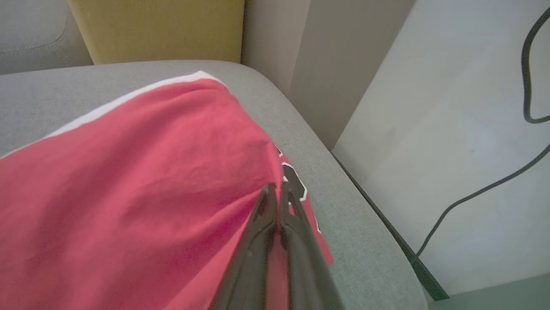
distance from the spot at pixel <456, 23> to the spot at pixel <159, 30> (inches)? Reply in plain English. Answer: In the real scene, the spot at pixel <456, 23> and the spot at pixel <159, 30> are separated by 20.7 inches, point to point.
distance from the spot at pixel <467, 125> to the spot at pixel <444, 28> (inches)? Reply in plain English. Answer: In the real scene, the spot at pixel <467, 125> and the spot at pixel <444, 28> are separated by 7.1 inches, point to point.
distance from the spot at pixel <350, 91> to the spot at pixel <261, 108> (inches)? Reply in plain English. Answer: In the real scene, the spot at pixel <350, 91> and the spot at pixel <261, 108> are separated by 11.1 inches, point to point.
